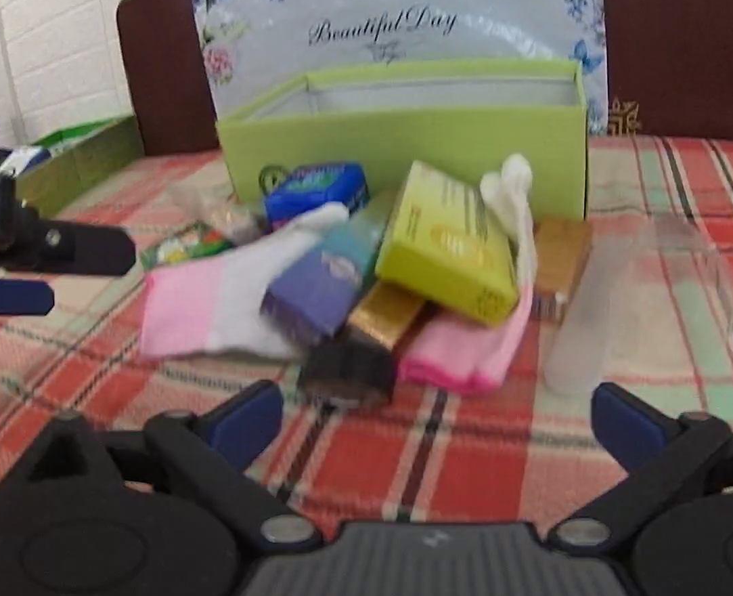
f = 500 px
how much further is the lime-green open box seen at column 407, row 149 than the pink-and-white glove seen at column 218, row 305 from the cam
Use inches. 1.8 inches
how much further is pixel column 57, row 45 than the purple carton seen at column 319, row 291 from the cam
Use inches. 16.8 inches
how much further is pixel column 595, row 133 than the yellow-green carton seen at column 448, row 244 from the cam
Use inches. 9.2 inches
How distant is the pink-and-white glove seen at column 218, row 305 from the purple carton seen at column 319, row 291, in inches? 2.9 inches
Need depth of pixel column 579, row 436 from the camera. Use inches. 7.4 inches
Could you estimate how far pixel column 625, row 249 is from the camera, in inches? 11.5 inches
